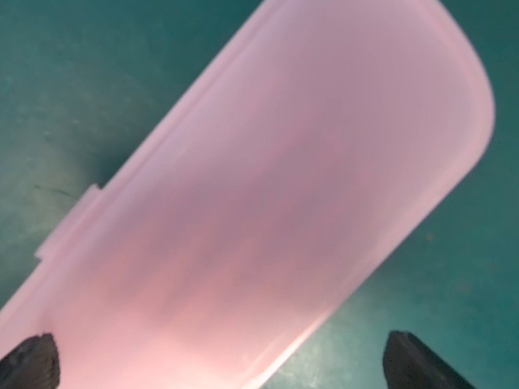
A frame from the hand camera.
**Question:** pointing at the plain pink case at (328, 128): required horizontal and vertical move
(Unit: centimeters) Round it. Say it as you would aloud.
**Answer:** Three centimetres right, then five centimetres up

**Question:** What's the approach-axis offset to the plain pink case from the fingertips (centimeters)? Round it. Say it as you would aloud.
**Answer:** Three centimetres

